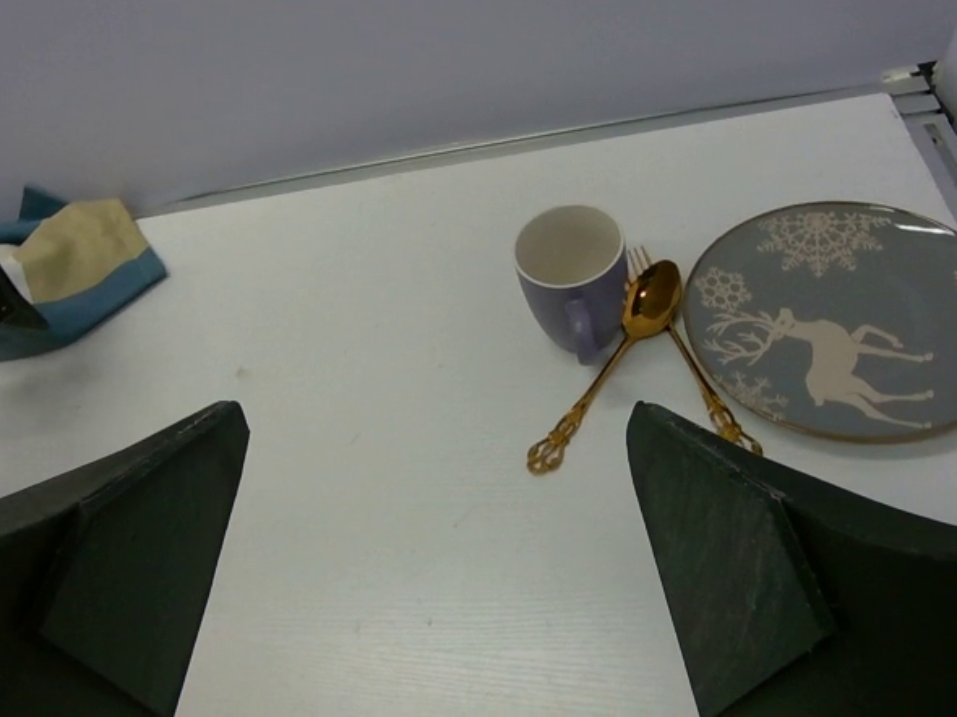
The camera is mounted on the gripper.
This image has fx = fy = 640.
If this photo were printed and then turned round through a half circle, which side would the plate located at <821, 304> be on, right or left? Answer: left
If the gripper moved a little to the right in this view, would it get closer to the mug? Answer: yes
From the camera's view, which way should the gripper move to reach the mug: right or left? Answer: right
